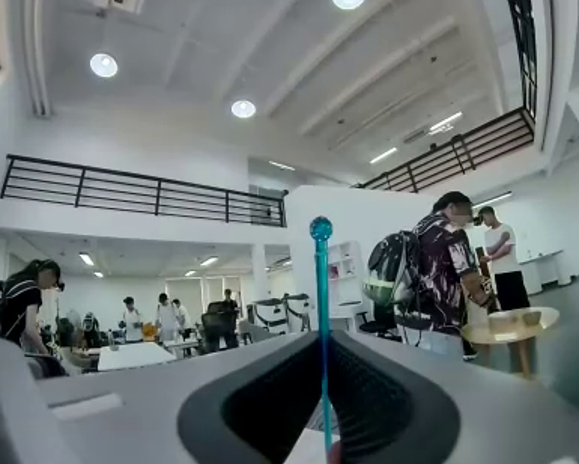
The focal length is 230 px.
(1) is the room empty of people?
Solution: no, several people are there
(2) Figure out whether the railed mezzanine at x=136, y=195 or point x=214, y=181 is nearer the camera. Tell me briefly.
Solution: That would be the railed mezzanine at x=136, y=195.
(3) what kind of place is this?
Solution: it's a big white indoor room with a high ceiling and railed upper levels, with tables and people around.
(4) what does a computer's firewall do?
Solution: filters network traffic to block unwanted connections
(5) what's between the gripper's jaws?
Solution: the gripper has a thin teal stick with a round knob on top between its black jaws.
